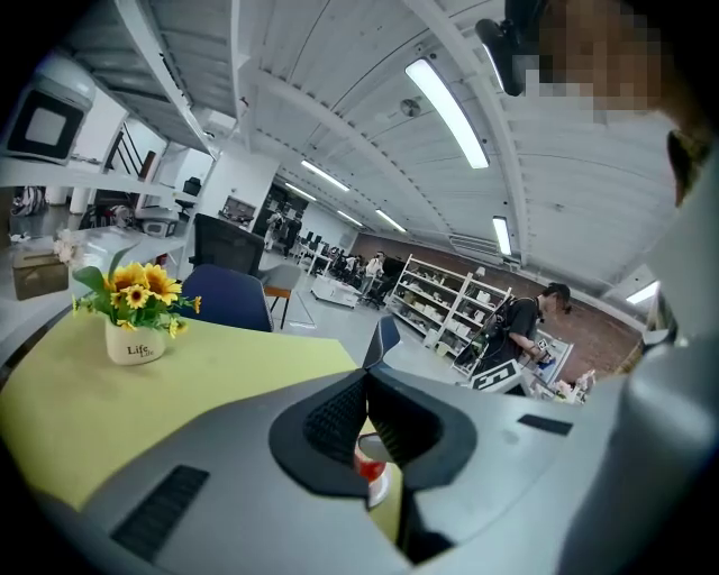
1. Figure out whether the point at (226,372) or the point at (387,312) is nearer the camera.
point at (226,372)
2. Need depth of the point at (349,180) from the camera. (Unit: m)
3.93
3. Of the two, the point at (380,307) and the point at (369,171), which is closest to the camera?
point at (369,171)
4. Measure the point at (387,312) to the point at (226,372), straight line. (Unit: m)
4.77
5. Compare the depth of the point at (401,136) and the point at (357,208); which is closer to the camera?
point at (401,136)
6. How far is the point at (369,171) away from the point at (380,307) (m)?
3.63
